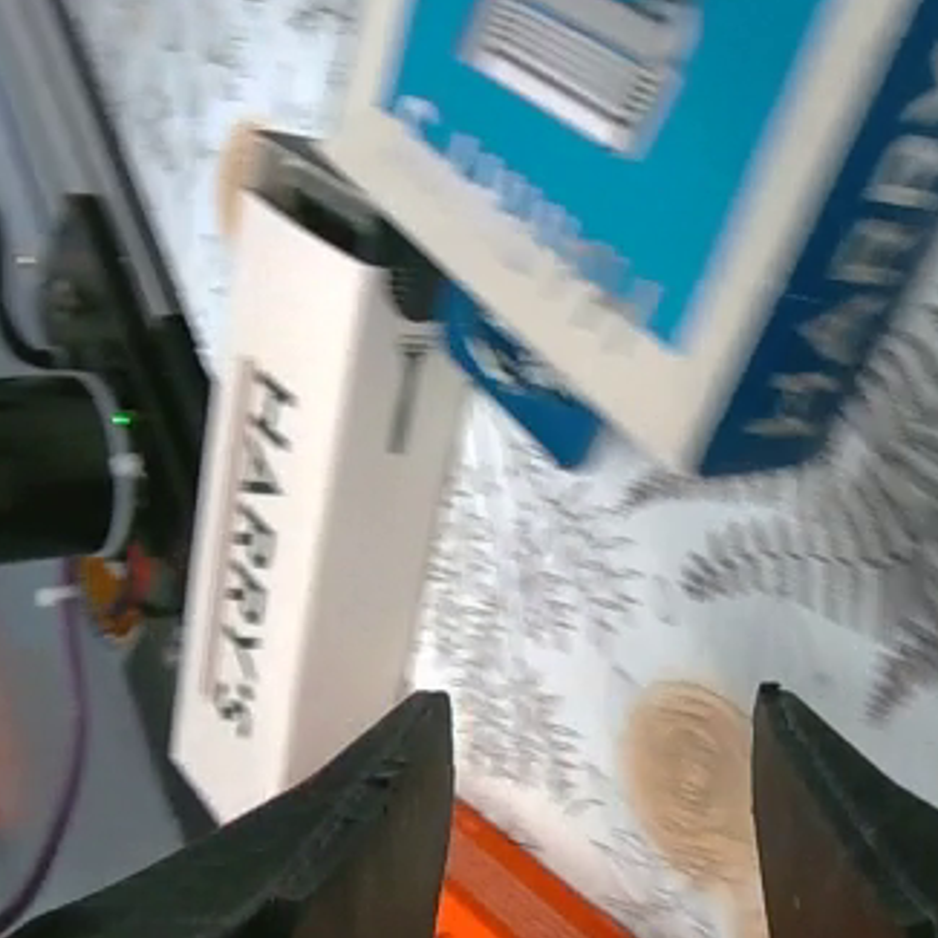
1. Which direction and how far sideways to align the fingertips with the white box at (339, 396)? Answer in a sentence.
That's 5.6 centimetres left.
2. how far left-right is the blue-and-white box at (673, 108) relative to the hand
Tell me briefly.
Probably 1.0 centimetres right.
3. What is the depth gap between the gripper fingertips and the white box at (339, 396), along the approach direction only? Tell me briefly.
Close to 9.6 centimetres.
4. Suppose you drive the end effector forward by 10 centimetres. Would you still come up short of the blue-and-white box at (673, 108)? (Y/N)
N
